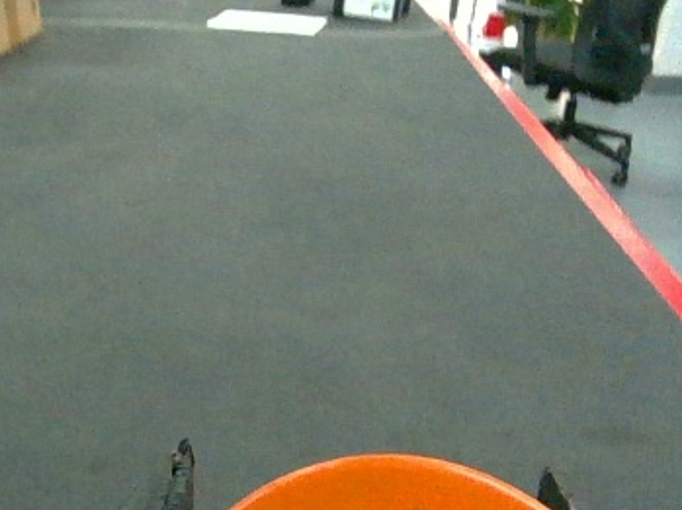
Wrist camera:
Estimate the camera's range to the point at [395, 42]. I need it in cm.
~146.3 cm
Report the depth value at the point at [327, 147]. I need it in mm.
~929 mm
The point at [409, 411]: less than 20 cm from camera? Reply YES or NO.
NO
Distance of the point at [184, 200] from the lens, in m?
~0.761 m
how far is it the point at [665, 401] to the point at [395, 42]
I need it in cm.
~106.0 cm
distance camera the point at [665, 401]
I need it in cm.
~52.5 cm
